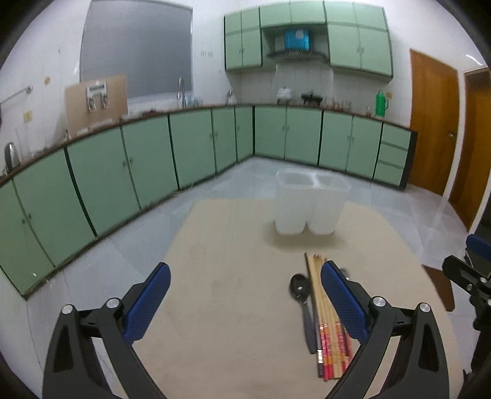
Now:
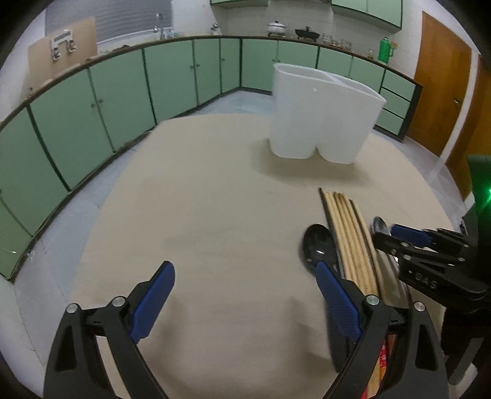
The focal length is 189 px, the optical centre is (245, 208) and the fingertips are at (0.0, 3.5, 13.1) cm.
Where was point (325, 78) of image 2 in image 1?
[309, 181]
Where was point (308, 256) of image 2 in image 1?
[292, 290]
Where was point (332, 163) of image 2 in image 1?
[317, 234]
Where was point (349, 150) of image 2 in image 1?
[328, 225]
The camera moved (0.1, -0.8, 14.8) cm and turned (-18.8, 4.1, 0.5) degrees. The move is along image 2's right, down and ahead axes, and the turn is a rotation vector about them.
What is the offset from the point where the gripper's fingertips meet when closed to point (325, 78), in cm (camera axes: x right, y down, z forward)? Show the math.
Same point in image 1: (309, 181)
Lens distortion: too large to triangulate
Depth: about 18.7 cm
Right of the camera: about 10.5 cm
Down from the camera: about -17.2 cm
From the fingertips = (right, down, depth) - fingertips = (10.5, -17.2, 18.7) - (0.0, 3.5, 13.1) = (10.5, -20.7, 5.6) cm
Between the fingers? no
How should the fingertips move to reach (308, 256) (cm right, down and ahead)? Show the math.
Same point in image 1: (292, 290)
Lens distortion: too large to triangulate
Depth: about 15.6 cm
Right of the camera: about 5.6 cm
Down from the camera: about 4.2 cm
From the fingertips = (right, down, depth) - fingertips = (5.6, 4.2, 15.6) - (0.0, 3.5, 13.1) = (5.6, 0.7, 2.5) cm
Between the fingers? no
